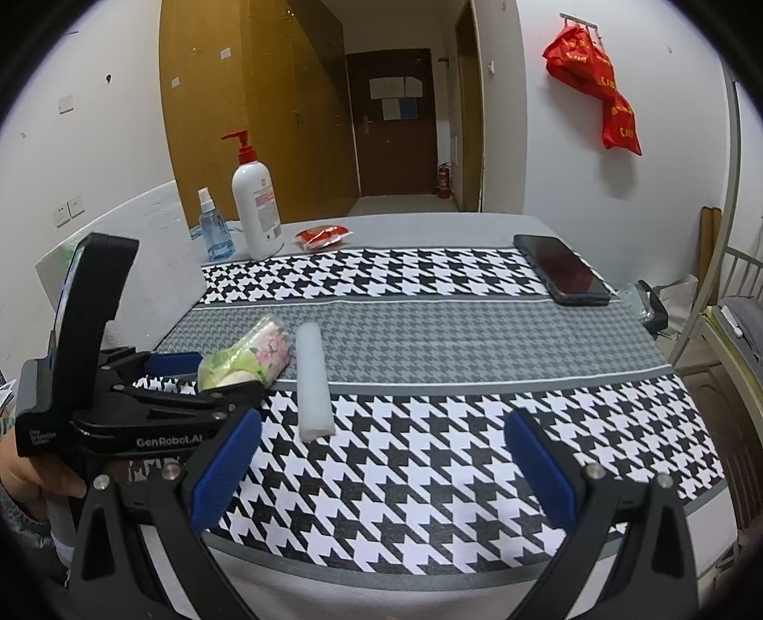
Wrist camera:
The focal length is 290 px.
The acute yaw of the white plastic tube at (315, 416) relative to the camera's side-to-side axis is 78°.
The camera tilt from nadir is 55°.
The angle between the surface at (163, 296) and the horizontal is 89°.
